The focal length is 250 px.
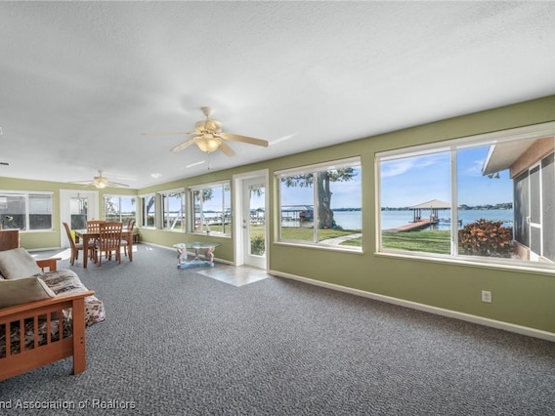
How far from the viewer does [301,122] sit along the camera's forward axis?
286 cm

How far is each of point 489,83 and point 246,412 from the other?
302 cm

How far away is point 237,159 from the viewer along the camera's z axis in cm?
475

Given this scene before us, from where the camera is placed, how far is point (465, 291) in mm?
2744

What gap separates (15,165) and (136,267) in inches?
130

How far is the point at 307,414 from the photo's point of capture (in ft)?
4.94

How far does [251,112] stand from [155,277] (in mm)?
3527

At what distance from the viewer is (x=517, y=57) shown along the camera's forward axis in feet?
5.69

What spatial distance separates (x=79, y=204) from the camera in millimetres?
8252

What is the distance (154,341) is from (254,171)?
345 cm

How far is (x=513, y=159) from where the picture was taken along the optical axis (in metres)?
2.69

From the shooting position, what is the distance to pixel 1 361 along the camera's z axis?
155cm

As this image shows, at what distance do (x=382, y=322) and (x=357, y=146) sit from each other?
229 centimetres

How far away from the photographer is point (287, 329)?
2.55 metres

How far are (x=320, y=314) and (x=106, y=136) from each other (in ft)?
11.6

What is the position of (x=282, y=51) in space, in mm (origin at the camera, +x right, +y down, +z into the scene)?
(32, -997, 1578)

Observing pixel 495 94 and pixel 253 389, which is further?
pixel 495 94

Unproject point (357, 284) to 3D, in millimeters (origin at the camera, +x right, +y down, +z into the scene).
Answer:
(1132, 1095, 3582)

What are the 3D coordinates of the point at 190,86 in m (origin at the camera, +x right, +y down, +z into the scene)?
(-0.70, -0.97, 1.95)

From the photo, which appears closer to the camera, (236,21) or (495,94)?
(236,21)

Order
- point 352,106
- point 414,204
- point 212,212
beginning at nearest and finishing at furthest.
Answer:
1. point 352,106
2. point 414,204
3. point 212,212

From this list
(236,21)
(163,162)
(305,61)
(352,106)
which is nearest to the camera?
(236,21)

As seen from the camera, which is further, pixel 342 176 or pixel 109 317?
pixel 342 176
